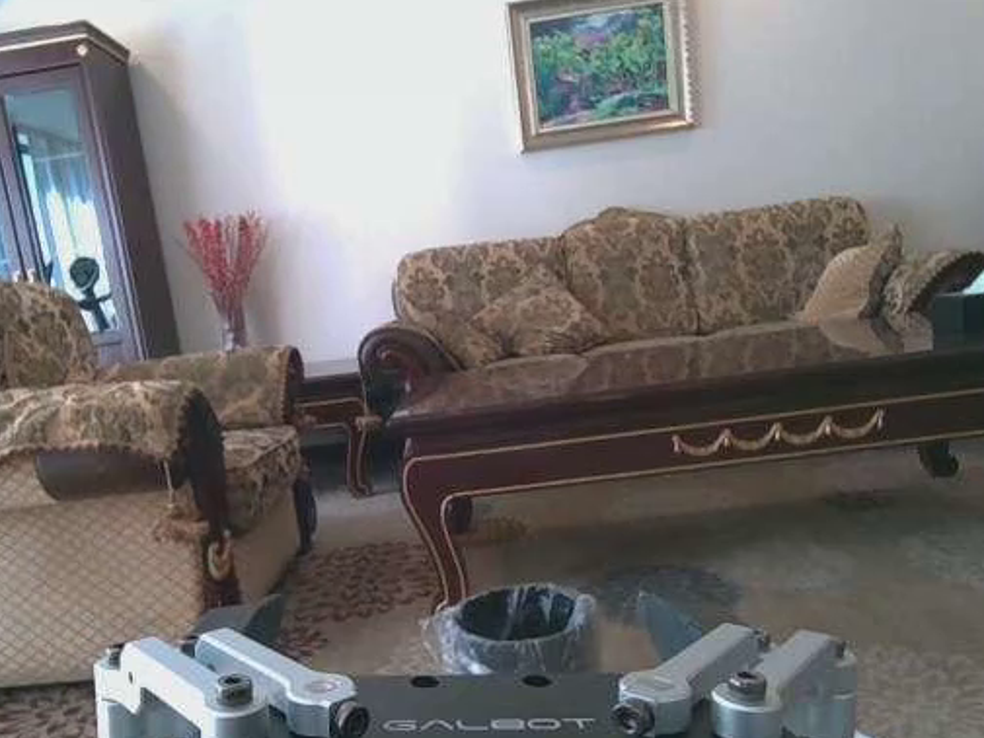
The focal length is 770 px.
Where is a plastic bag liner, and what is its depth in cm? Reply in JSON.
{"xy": [534, 645], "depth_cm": 109.6}
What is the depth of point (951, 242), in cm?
353.7
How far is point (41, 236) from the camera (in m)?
3.44
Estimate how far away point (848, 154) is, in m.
3.51
